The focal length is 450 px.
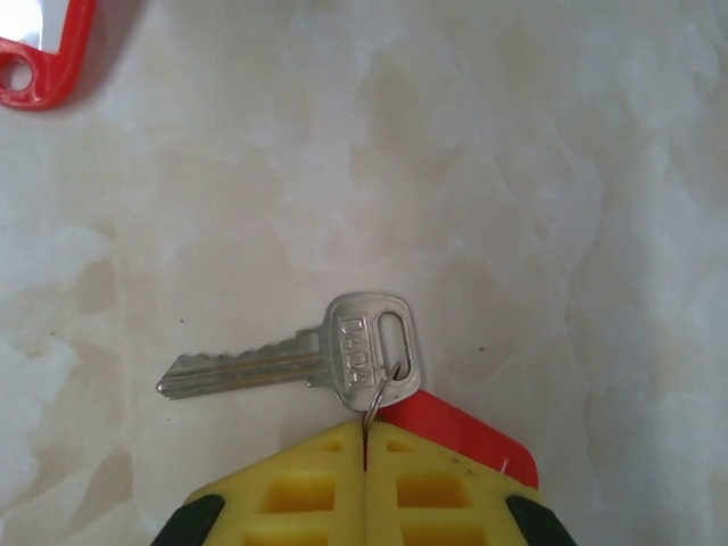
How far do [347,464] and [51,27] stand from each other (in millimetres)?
100

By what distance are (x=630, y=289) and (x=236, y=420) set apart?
0.112m

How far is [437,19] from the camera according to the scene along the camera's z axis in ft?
0.382

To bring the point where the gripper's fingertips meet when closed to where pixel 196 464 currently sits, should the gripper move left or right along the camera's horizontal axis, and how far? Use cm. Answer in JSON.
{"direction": "left", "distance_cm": 3.3}

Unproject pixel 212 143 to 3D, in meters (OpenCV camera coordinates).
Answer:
(-0.032, -0.028, 0.095)

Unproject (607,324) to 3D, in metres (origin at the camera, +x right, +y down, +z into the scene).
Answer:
(0.068, 0.013, 0.123)

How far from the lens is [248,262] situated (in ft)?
0.309

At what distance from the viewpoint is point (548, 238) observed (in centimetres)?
12.0

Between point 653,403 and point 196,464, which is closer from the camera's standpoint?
point 196,464

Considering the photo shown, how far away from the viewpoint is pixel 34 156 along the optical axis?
0.275 ft

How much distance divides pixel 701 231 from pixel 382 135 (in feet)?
0.356

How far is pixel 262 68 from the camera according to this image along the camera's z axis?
0.328 ft

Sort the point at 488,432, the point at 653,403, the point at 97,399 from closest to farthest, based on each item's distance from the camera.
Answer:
the point at 97,399 → the point at 488,432 → the point at 653,403

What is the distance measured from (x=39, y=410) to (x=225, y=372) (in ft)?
0.107

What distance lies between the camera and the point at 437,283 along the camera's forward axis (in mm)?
108

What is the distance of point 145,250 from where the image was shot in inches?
3.47

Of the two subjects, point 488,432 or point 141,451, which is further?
point 488,432

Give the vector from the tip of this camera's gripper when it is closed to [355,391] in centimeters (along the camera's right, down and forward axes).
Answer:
(-0.3, -1.0, 0.5)

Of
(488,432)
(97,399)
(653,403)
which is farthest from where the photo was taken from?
(653,403)

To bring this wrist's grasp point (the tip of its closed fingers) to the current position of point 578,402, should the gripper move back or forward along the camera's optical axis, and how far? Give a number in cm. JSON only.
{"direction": "forward", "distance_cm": 2.4}

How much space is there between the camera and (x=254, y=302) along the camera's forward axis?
0.094 m

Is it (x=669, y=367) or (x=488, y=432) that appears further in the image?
(x=669, y=367)

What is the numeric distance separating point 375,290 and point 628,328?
0.251 feet

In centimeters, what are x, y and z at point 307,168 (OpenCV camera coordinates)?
(-1.3, -2.4, 10.1)

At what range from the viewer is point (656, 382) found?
0.416 ft

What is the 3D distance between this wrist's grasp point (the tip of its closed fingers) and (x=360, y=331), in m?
0.024
